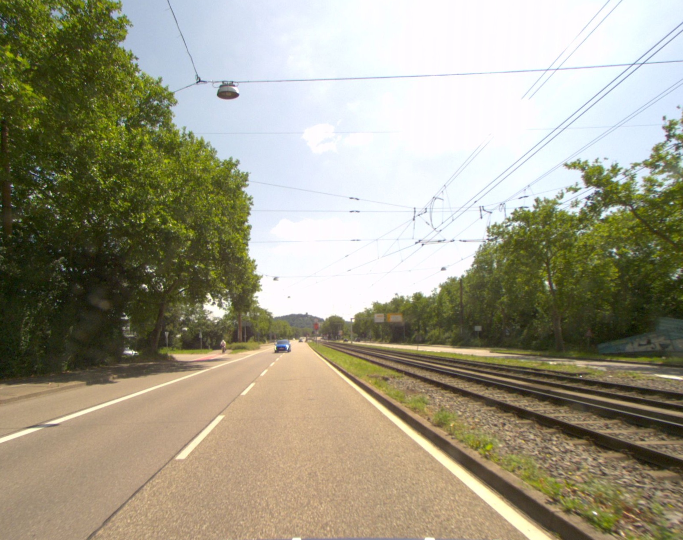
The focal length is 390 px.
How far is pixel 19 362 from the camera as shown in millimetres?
14329

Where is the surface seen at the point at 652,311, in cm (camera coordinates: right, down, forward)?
(2849, 432, 3995)

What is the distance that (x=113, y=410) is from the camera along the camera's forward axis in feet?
29.5

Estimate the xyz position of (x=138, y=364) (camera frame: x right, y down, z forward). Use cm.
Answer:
(-1340, 610, 2386)

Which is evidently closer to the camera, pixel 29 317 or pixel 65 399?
pixel 65 399

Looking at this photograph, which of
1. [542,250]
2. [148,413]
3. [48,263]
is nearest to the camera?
[148,413]

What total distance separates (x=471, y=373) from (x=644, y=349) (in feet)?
106

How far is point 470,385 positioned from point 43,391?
47.6 ft

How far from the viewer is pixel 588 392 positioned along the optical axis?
38.9 feet

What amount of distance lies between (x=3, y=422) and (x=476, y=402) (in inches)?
433

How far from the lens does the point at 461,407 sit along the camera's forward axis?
9.03 meters

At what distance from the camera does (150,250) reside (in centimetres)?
1740

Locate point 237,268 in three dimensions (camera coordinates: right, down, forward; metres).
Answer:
(-6.41, -0.05, 23.74)

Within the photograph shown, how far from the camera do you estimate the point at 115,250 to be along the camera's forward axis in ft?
73.0

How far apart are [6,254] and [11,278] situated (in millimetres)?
3122

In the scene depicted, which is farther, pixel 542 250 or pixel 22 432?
pixel 542 250

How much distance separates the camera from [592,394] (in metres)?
11.6

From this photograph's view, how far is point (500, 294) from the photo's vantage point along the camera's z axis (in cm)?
6529

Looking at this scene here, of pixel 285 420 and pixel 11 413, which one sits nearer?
pixel 285 420

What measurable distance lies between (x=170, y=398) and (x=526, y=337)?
55994 mm

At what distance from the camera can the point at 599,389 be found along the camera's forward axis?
475 inches

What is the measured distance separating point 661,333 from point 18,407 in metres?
48.3

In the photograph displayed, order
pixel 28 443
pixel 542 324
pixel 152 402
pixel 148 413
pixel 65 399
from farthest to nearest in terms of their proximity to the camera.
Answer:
1. pixel 542 324
2. pixel 65 399
3. pixel 152 402
4. pixel 148 413
5. pixel 28 443
